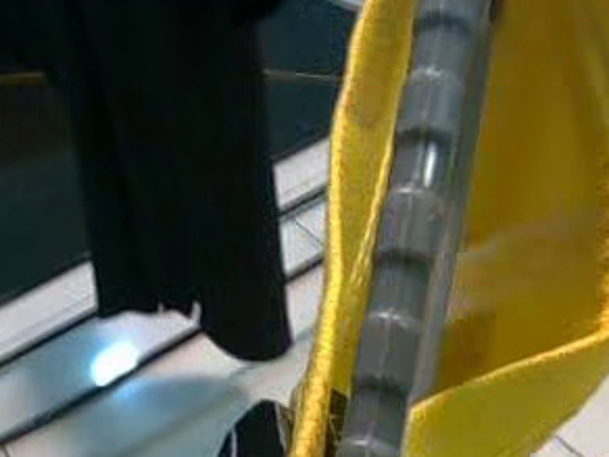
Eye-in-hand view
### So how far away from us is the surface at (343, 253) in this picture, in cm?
Around 8.1 centimetres

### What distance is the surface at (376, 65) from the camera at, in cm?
Around 8.7 centimetres

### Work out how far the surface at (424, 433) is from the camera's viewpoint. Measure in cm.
Around 10.7 centimetres

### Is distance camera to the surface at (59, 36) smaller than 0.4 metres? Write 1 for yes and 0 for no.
0

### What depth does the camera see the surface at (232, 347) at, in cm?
Around 94.3 centimetres

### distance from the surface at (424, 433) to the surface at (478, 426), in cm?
Around 0.8 centimetres

